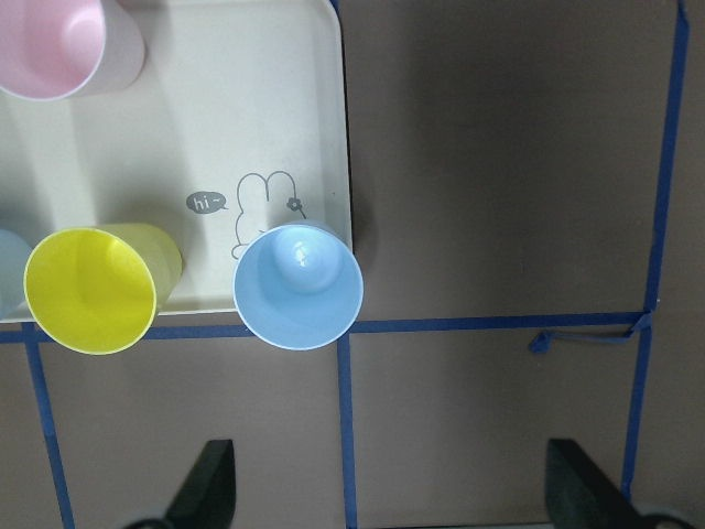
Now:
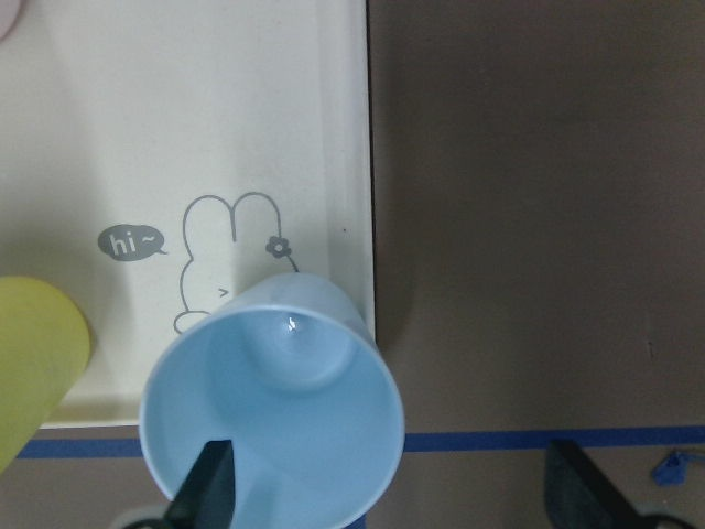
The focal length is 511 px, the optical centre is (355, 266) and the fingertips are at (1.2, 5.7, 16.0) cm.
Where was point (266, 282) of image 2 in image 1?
[287, 223]
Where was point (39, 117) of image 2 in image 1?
[151, 127]
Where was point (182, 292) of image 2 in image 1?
[236, 233]
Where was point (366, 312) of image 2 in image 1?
[347, 242]
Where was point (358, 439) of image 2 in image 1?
[342, 307]
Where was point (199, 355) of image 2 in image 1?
[255, 263]
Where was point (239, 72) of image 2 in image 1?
[270, 100]
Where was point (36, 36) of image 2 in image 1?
[151, 80]
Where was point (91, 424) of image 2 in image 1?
[186, 312]
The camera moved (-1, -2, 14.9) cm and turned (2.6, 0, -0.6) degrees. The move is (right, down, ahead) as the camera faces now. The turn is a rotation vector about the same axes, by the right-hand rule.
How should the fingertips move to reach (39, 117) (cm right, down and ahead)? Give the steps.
In image 1: (151, 127)
Lens distortion: small
With the camera's turn undone = (151, 127) rotated by (-2.6, 0, 0.6) degrees = (155, 150)
Disparity in x = 155 - 39 = 116 px
Pixels from centre = 155 - 355 = -200 px
Depth = (focal length × move right - pixels from centre × move ahead) / disparity = (511 × (-1) - (-200) × 14.9) / 116 = (-511 - (-2980)) / 116 = 2469 / 116 = 21.3 cm
Right of the camera = (x - centre x) × depth / focal length = (39 - 355) × 21.3 / 511 = -13.2 cm
Down from the camera = (y - centre y) × depth / focal length = (117 - 266) × 21.3 / 511 = -6.2 cm
From the fingertips = (right, down, depth) - fingertips = (-13.2, -6.2, 21.3) - (1.2, 5.7, 16.0) = (-14.4, -11.9, 5.3) cm
Between the fingers? no
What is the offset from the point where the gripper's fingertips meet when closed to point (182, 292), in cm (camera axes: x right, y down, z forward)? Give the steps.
In image 1: (236, 233)
Lens distortion: small
With the camera's turn undone = (236, 233) rotated by (-2.6, 0, 0.6) degrees = (236, 255)
Disparity in x = 236 - 182 = 54 px
Pixels from centre = 236 - 355 = -119 px
Depth = (focal length × move right - pixels from centre × move ahead) / disparity = (511 × (-1) - (-119) × 14.9) / 54 = (-511 - (-1773.1)) / 54 = 1262.1 / 54 = 23.4 cm
Right of the camera = (x - centre x) × depth / focal length = (182 - 355) × 23.4 / 511 = -7.9 cm
Down from the camera = (y - centre y) × depth / focal length = (292 - 266) × 23.4 / 511 = 1.2 cm
From the fingertips = (right, down, depth) - fingertips = (-7.9, 1.2, 23.4) - (1.2, 5.7, 16.0) = (-9.1, -4.5, 7.4) cm
Between the fingers? no
